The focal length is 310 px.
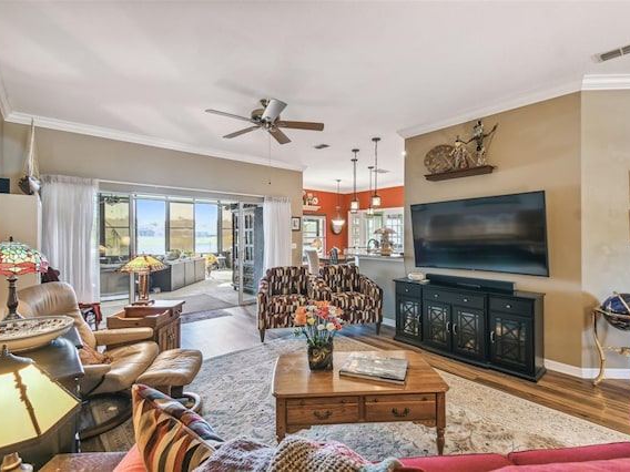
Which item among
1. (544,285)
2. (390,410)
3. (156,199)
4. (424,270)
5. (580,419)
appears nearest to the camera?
(390,410)

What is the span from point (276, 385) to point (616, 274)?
11.0ft

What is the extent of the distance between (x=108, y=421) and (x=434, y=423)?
225cm

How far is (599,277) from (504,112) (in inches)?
79.3

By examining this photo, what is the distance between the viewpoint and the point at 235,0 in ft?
6.61

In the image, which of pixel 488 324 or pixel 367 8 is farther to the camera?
pixel 488 324

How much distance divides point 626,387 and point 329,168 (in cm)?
589

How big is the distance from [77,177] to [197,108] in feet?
6.68

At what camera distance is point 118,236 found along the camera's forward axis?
783cm

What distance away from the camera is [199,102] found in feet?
11.8

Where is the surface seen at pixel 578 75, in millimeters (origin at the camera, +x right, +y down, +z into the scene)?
(2516, -1528, 2889)

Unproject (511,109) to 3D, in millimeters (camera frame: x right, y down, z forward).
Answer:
(2238, -1440, 3458)

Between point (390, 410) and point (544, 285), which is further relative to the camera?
point (544, 285)

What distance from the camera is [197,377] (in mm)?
3152

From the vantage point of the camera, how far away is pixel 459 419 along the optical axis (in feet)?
7.65

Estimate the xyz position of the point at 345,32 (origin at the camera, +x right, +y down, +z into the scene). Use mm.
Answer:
(232, -1521, 2317)

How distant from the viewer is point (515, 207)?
3.33m

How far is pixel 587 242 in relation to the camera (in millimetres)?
2969

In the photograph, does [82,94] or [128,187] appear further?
[128,187]

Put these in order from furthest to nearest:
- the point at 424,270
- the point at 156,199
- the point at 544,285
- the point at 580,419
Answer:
the point at 156,199 → the point at 424,270 → the point at 544,285 → the point at 580,419

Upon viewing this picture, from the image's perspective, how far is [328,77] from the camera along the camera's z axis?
2968 millimetres

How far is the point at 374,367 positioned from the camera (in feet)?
7.11

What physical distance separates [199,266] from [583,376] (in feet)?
28.7
